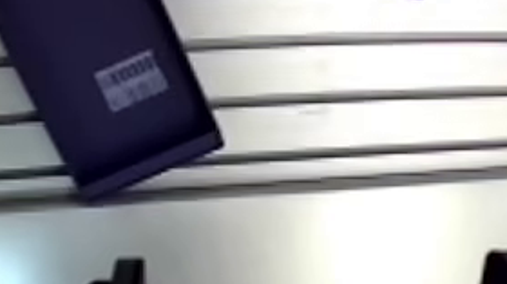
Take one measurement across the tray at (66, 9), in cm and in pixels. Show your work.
Physical size ≈ 12.8 cm
Edge pixels: (25, 90), (170, 24)
Size in the image = √((170 - 25)² + (90 - 24)²) = 159 px
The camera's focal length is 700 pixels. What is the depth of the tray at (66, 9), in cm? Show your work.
Distance = focal length × physical size / size in the image = 700 × 12.8 / 159 = 56.4 cm
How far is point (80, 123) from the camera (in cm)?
57.0
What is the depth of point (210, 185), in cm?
60.4
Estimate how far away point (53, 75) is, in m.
0.553
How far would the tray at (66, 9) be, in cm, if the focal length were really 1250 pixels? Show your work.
Distance = focal length × physical size / size in the image = 1250 × 12.8 / 159 = 100.6 cm
